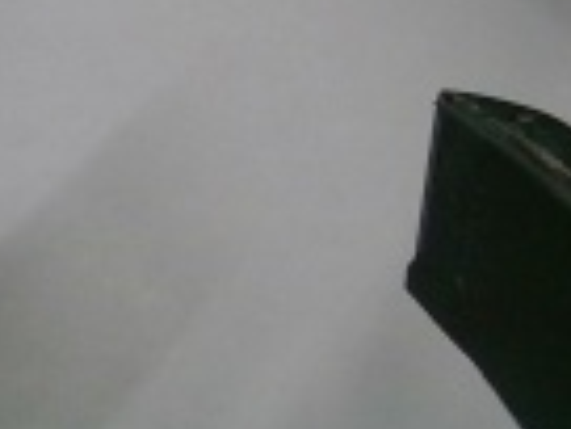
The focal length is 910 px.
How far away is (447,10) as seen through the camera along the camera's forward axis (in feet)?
0.63

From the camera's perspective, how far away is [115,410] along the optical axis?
12.7cm

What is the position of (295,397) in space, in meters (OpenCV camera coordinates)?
(0.001, 0.027, 0.140)

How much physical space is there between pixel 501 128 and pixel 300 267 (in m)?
0.06

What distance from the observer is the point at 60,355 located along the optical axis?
128 mm

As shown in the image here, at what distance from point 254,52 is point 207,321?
53 millimetres

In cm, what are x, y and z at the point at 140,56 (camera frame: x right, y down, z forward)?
(-2.5, -2.7, 15.6)

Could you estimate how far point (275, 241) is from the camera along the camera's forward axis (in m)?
0.15

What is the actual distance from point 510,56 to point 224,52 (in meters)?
0.06

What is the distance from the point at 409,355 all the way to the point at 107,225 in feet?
0.17

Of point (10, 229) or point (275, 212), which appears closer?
point (10, 229)

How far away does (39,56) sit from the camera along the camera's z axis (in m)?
0.15

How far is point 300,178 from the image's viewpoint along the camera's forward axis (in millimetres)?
158

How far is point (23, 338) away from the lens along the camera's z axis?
0.13 meters

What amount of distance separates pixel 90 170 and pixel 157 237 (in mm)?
15

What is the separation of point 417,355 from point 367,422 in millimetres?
15

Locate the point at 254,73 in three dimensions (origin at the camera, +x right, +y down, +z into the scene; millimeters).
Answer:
(-6, -25, 164)

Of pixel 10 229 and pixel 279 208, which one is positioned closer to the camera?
pixel 10 229

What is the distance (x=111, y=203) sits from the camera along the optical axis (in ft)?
0.46

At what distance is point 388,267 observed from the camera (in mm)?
158
